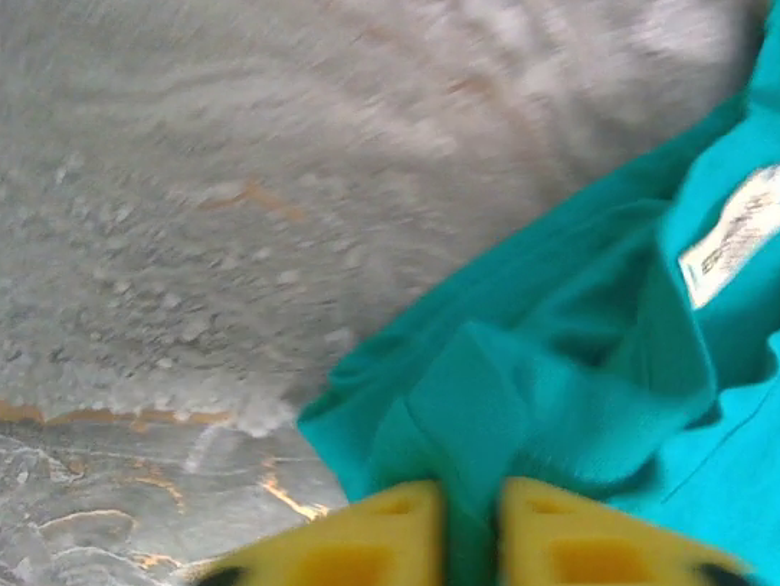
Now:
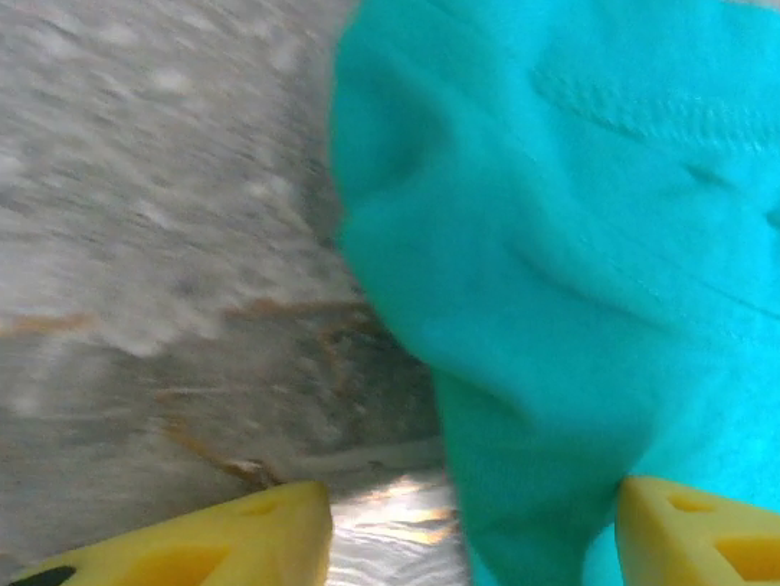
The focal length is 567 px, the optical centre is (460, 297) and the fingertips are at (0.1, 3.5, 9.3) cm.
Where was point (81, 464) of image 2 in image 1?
[217, 503]
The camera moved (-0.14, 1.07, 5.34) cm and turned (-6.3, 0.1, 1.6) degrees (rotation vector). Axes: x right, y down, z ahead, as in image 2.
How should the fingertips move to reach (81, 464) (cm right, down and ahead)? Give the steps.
In image 1: (217, 503)
Lens distortion: small
With the camera's turn undone = (217, 503) rotated by (6.3, -0.1, -1.6) degrees = (229, 441)
Parallax in x = 229 − 81 = 148 px
Pixels from centre = 229 − 460 = -231 px
Depth = (focal length × move right − pixels from centre × move ahead) ÷ parallax = (567 × (-0.14) − (-231) × 5.34) ÷ 148 = (-79.38 − (-1233.54)) ÷ 148 = 1154.16 ÷ 148 = 7.8 cm
Right of the camera = (x − centre x) × depth ÷ focal length = (81 − 460) × 7.8 ÷ 567 = -5.2 cm
Down from the camera = (y − centre y) × depth ÷ focal length = (464 − 297) × 7.8 ÷ 567 = 2.3 cm
Offset = (right, down, depth) − fingertips = (-5.2, 2.3, 7.8) − (0.1, 3.5, 9.3) = (-5.3, -1.2, -1.5) cm
Would the fingertips close on that exact spot? no
